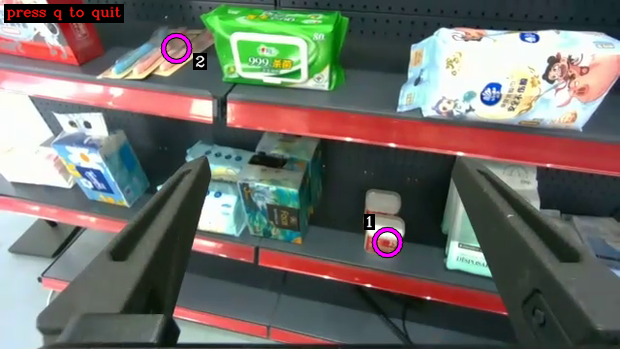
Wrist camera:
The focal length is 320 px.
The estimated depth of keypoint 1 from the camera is 692 mm.
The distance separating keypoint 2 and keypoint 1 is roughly 575 mm.
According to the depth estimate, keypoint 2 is 584 mm from the camera.
